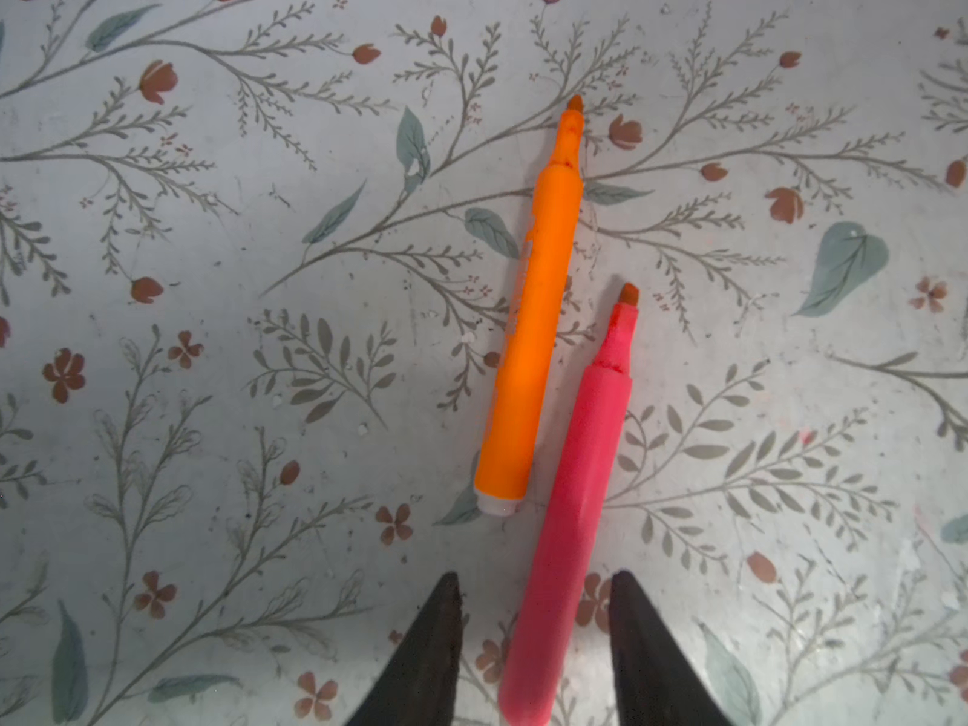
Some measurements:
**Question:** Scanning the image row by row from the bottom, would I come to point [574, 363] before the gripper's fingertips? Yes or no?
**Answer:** No.

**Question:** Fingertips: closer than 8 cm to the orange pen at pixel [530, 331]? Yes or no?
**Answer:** Yes.

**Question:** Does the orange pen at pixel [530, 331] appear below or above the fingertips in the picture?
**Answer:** Above.

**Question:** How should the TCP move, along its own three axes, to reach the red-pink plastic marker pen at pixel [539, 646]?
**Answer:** Right 0.2 cm / down 2.8 cm / forward 0.7 cm.

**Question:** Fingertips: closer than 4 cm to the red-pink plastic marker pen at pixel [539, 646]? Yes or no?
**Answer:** Yes.

